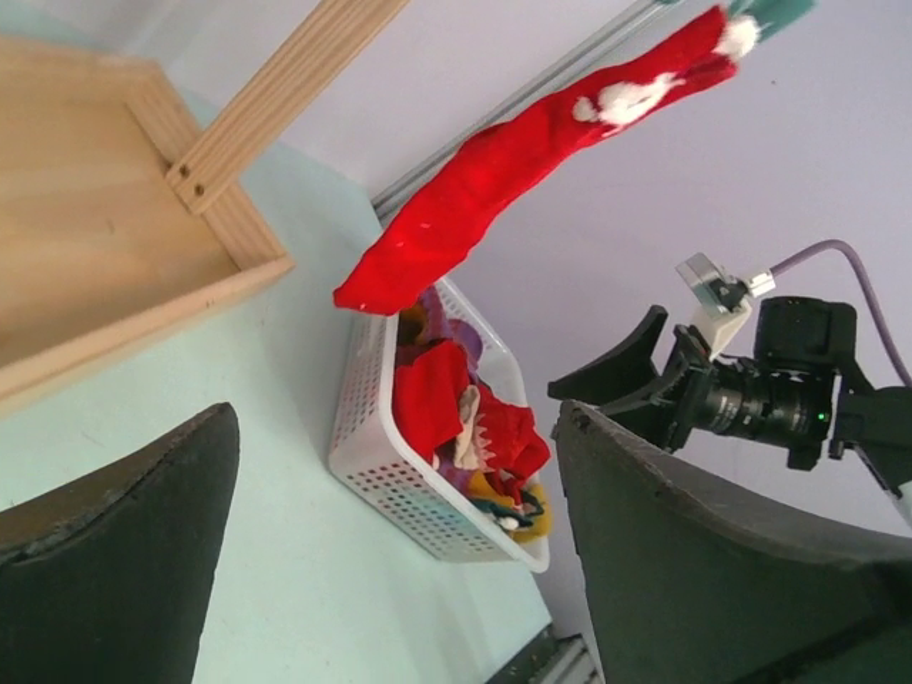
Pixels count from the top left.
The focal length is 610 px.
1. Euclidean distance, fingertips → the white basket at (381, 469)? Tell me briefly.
The white basket sits 15.5 inches from the gripper's fingertips.
